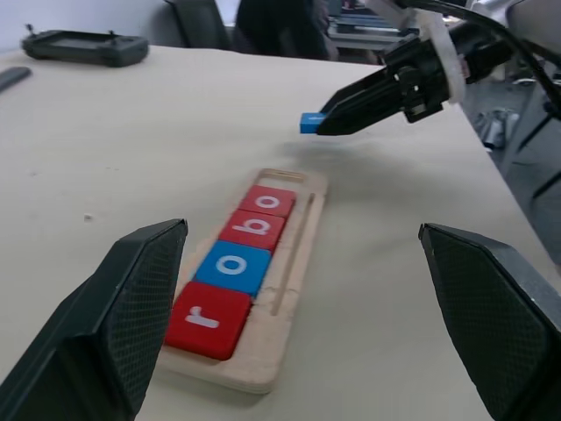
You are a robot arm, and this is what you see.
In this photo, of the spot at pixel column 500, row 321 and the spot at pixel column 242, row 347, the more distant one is the spot at pixel column 242, row 347.
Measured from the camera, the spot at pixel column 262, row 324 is 15.9 cm away.
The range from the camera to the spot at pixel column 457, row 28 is 25.7 cm.
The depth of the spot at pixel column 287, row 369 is 15.2 cm.
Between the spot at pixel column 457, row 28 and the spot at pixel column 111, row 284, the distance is 29.6 cm.
